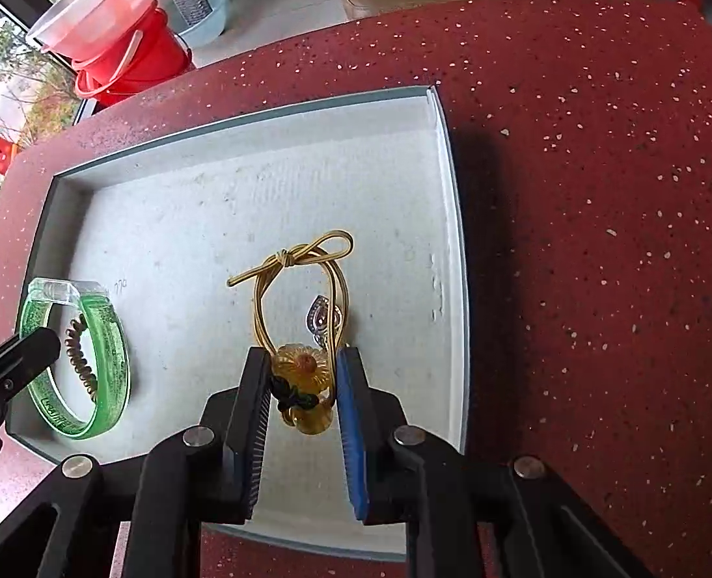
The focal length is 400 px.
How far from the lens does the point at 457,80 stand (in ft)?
0.706

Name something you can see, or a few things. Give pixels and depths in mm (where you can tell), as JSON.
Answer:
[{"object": "cord", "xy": [305, 266]}, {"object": "small silver pendant", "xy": [321, 318]}, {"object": "amber flower charm", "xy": [305, 370], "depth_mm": 120}, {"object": "bangle", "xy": [113, 357]}]

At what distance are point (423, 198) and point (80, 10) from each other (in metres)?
0.905

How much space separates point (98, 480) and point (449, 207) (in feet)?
0.552

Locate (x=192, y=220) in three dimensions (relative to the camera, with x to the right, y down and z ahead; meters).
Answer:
(-0.101, -0.042, 0.230)

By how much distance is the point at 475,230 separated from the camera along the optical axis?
19.1 centimetres

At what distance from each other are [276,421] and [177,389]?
6.3cm

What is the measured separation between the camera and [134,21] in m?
0.686

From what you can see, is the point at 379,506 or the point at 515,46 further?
the point at 515,46

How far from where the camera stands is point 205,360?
0.203 meters

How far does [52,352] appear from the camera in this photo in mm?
148

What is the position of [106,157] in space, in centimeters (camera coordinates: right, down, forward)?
(-17.1, -9.0, 22.7)

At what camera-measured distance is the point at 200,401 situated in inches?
7.78

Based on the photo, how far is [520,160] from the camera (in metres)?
0.194

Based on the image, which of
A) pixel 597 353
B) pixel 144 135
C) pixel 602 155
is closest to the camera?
pixel 597 353

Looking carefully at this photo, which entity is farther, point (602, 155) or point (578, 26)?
point (578, 26)

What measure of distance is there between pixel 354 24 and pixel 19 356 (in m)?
0.301

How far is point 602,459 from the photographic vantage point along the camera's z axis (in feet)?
0.485
